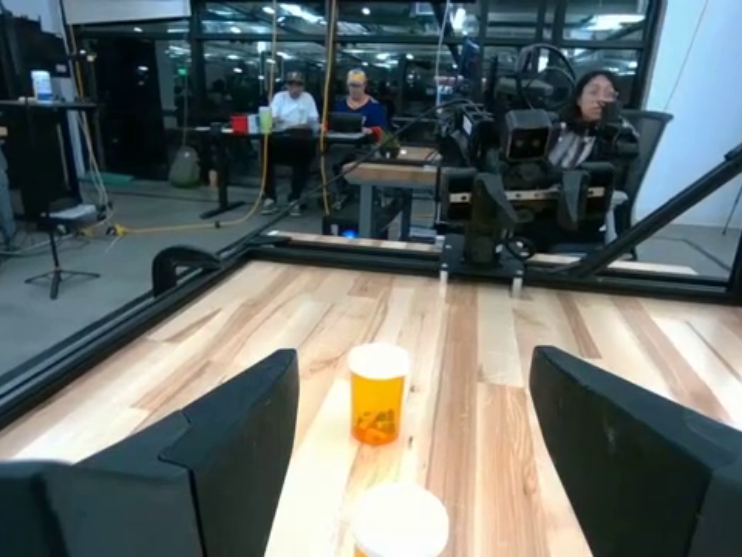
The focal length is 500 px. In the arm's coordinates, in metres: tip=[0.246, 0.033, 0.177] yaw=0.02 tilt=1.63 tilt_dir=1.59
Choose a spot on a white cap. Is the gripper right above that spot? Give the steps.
White cap: at (399, 520)
Where the gripper would land: below the picture
Offset right in the picture ≈ 0.008 m
Offset up in the picture ≈ 0.089 m
Picture right, in the arm's axes = (cos(yaw), sin(yaw)) = (cos(0.02), sin(0.02)) = (1.000, 0.020)
Picture up, in the arm's axes = (-sin(yaw), cos(yaw)) = (-0.020, 1.000)
Move = offset right × picture right + offset up × picture up = 0.008 × (1.000, 0.020) + 0.089 × (-0.020, 1.000) = (0.006, 0.089) m
New position = tip + move = (0.246, 0.033) + (0.006, 0.089) = (0.252, 0.122) m
Length of the move = √(0.006² + 0.089²) = 0.089 m
Lined up (within 0.02 m)? 0.089 ≥ 0.02, so no
